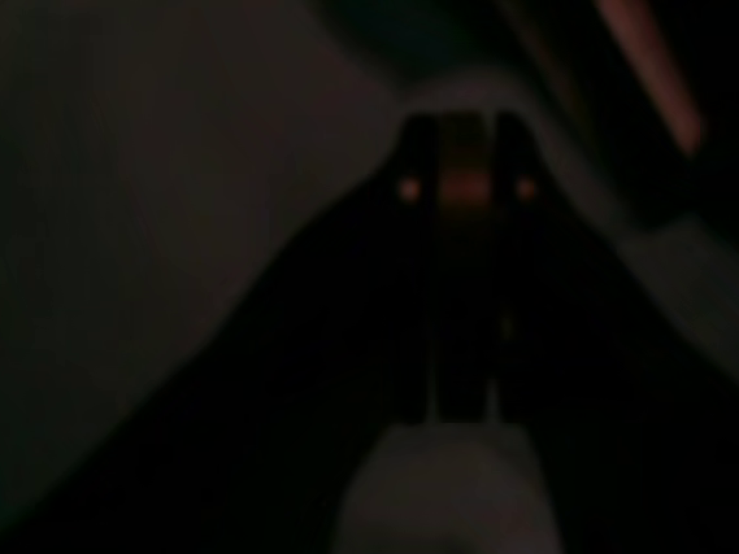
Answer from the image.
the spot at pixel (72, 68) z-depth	21.4 cm
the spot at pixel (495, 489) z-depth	19.9 cm
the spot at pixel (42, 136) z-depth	21.2 cm
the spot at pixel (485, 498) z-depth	19.8 cm
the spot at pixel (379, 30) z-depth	21.6 cm
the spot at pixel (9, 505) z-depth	19.9 cm
